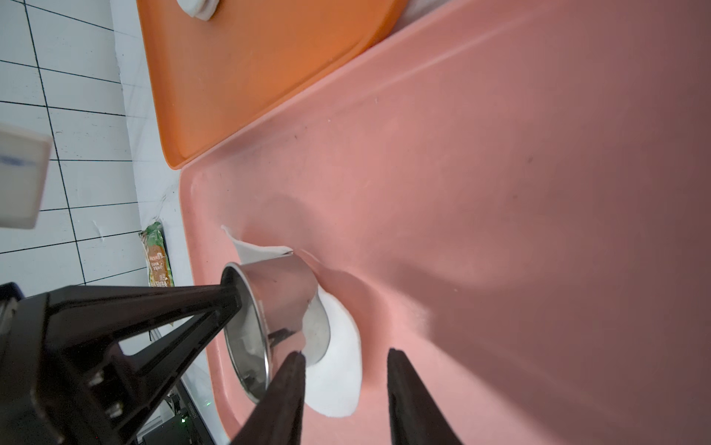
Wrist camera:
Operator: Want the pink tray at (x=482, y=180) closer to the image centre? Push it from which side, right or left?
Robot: right
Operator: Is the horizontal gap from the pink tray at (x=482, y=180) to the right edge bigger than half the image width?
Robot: no
